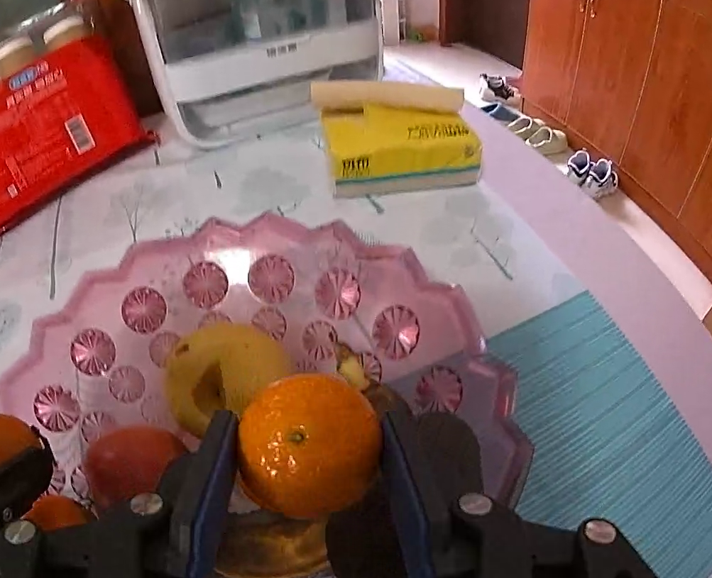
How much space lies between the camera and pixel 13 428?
0.123 meters

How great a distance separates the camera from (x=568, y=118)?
1.738 meters

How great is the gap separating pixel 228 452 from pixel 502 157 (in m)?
0.415

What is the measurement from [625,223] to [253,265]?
1659 mm

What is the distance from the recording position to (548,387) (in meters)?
0.255

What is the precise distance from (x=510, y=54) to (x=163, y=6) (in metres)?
2.787

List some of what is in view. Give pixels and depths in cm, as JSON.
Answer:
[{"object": "brighter orange", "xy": [309, 445], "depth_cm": 9.9}, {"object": "dark avocado", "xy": [449, 448], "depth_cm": 14.9}, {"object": "yellow apple", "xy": [229, 370], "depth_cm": 20.1}]

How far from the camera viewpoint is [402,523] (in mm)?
87

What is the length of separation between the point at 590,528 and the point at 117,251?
1.291ft

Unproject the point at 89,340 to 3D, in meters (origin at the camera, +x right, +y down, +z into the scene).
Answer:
(-0.161, 0.031, 0.228)

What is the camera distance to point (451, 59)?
8.384 feet

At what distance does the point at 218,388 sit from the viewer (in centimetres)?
20.4

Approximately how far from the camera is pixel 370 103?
0.353 m

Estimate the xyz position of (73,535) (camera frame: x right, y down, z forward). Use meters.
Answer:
(-0.056, 0.050, 0.064)

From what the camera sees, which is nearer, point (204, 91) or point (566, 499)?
point (566, 499)

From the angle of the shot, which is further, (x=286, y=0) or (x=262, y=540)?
(x=286, y=0)

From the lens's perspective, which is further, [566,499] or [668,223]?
[668,223]

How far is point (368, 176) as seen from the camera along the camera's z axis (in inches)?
14.37
